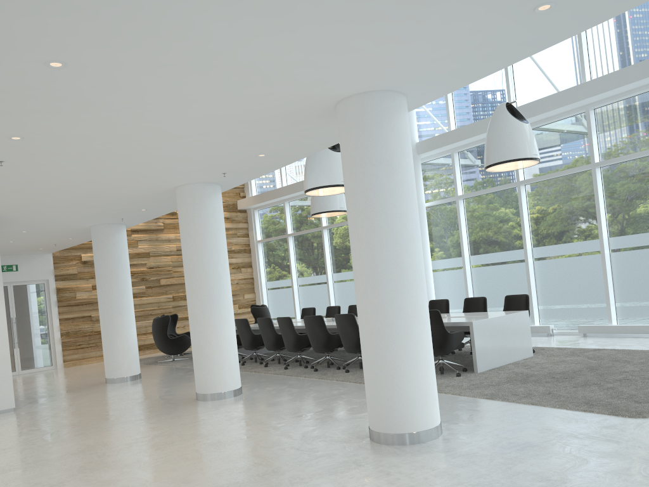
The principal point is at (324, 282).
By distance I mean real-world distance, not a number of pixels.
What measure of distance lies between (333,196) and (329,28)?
9.01 m

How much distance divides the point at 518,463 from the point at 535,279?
824 centimetres

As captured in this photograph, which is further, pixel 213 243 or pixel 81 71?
pixel 213 243

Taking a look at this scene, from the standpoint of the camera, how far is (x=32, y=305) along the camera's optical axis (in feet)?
48.6

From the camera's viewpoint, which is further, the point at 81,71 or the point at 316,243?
the point at 316,243

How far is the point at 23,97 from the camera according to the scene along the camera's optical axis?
4.25 m

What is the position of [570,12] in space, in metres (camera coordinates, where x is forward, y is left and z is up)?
(3.78, -1.65, 1.81)

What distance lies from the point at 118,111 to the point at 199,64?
1167 millimetres

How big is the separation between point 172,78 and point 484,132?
895cm

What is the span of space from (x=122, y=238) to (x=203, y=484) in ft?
25.4

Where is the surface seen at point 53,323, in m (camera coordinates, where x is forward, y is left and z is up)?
(14.97, 7.22, -1.10)

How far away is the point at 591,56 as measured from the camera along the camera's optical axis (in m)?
10.4

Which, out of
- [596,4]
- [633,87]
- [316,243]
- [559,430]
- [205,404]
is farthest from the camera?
[316,243]

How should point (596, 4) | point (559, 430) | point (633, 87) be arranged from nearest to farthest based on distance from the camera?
point (596, 4) → point (559, 430) → point (633, 87)

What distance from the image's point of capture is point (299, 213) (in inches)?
684

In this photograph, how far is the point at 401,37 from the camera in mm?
3887

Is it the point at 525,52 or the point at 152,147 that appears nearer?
the point at 525,52

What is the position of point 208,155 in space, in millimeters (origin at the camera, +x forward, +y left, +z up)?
(6546, 1347, 1476)

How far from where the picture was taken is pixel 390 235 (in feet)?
16.1

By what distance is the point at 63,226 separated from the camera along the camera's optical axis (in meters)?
10.7

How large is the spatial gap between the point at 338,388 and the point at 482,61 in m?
4.85

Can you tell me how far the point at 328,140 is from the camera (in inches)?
253

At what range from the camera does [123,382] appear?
10881 mm
